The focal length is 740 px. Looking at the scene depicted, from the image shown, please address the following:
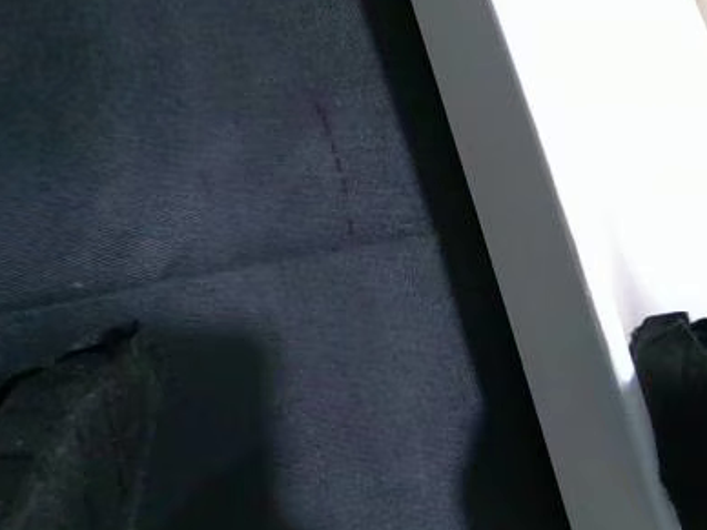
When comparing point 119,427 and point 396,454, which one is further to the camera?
point 396,454

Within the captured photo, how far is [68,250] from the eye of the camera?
0.435 ft

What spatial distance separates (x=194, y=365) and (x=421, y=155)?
61mm

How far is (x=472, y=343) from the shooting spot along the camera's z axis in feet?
0.46

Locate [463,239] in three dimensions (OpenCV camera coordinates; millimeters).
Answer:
(22, -5, 145)

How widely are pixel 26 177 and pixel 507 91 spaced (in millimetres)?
88

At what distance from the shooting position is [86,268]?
0.434 feet

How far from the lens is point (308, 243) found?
0.454 ft

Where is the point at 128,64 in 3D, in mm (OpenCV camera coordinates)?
(-44, -39, 140)

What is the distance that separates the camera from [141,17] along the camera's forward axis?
0.467ft

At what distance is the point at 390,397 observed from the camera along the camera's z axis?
0.14 m

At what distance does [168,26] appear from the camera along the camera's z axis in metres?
0.14

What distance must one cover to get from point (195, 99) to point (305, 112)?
0.02m

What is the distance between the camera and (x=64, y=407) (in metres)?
0.07

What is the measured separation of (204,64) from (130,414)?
0.08 m

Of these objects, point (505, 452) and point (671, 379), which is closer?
point (671, 379)

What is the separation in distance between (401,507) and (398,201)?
5.8cm

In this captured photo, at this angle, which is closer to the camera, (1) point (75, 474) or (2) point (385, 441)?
(1) point (75, 474)

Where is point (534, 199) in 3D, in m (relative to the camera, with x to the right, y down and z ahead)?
(0.026, -0.009, 0.104)

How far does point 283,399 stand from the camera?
0.433 ft
